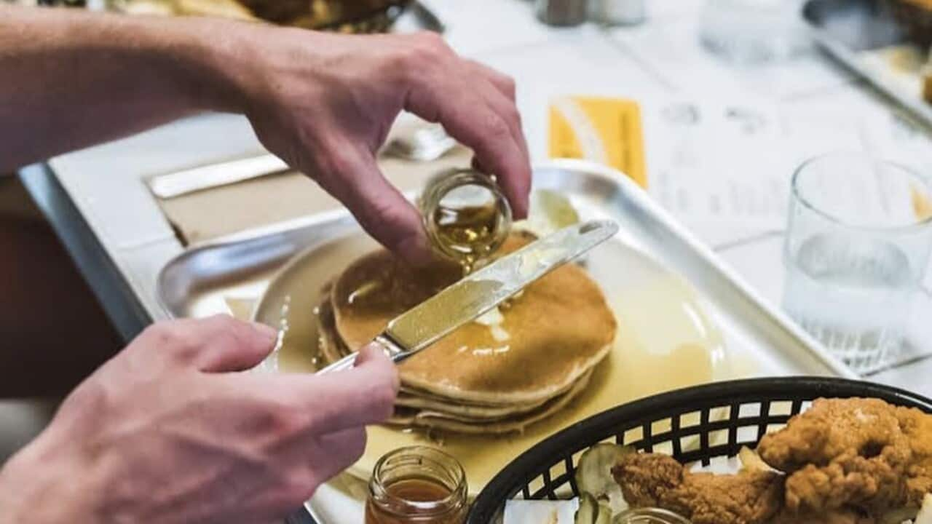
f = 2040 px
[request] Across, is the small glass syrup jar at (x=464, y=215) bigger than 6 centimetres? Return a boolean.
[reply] False
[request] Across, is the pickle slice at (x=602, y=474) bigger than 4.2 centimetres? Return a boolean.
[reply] False
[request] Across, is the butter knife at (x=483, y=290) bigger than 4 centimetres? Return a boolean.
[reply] False
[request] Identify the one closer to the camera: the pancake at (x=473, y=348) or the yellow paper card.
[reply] The pancake, by the look of it.
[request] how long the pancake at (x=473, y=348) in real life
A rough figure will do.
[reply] Estimated 13 centimetres.
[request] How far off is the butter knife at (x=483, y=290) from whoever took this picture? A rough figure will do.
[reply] I'd estimate 90 centimetres.
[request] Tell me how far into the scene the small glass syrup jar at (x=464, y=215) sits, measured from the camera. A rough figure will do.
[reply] 99 centimetres.
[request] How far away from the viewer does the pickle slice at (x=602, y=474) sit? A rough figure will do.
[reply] Close to 82 centimetres.
